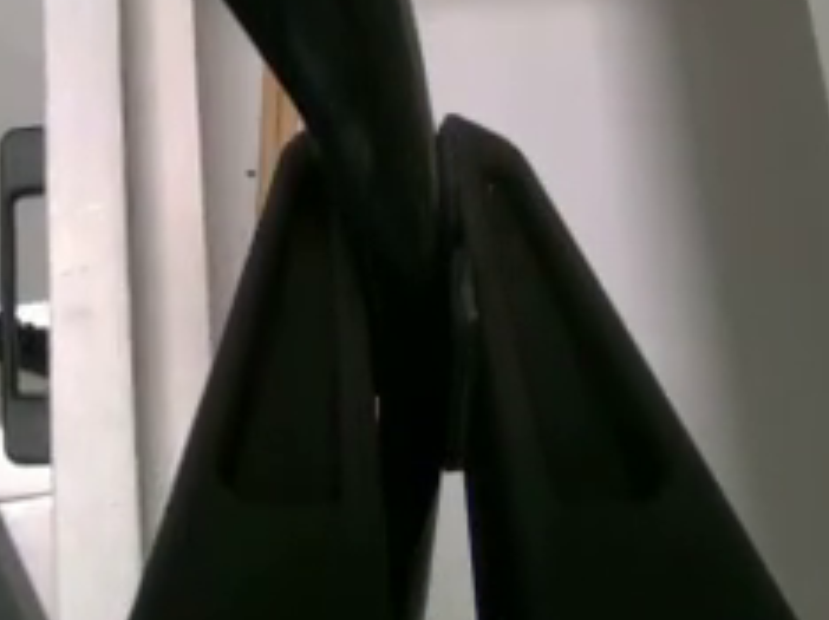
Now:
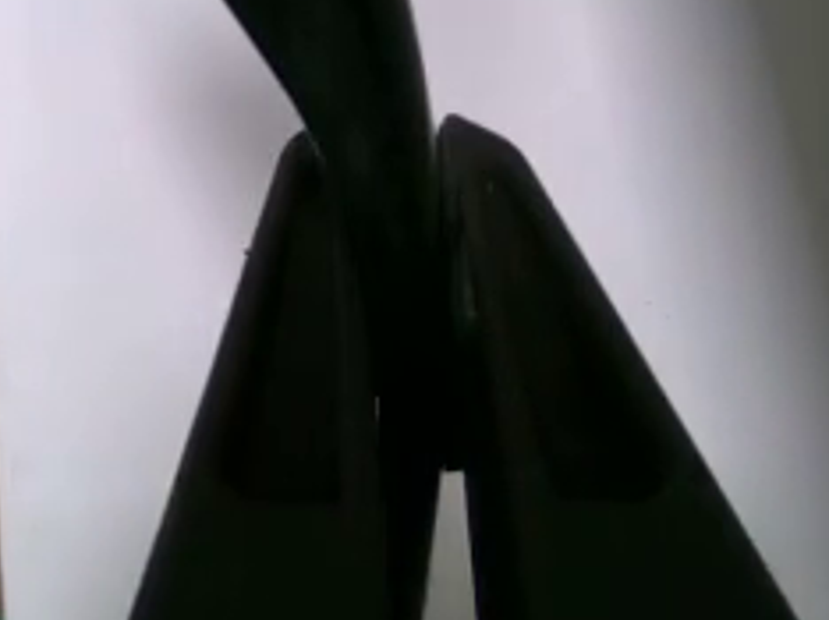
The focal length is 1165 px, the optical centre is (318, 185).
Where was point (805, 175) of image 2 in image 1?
[740, 178]
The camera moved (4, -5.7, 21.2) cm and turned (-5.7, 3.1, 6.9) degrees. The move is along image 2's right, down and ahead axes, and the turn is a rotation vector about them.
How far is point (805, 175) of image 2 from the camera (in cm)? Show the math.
Match in image 1: (740, 178)
Lens distortion: small
Corrected for the turn = (740, 178) rotated by (5.7, -3.1, -6.9) degrees = (662, 17)
Disparity in y = 17 - 175 = -158 px
Pixels from centre = 17 - 185 = -168 px
Depth = (focal length * move down - pixels from centre * move ahead) / disparity = (1165 * (-5.7) - (-168) * 21.2) / (-158) = (-6640.5 - (-3561.6)) / (-158) = -3078.9 / (-158) = 19.5 cm
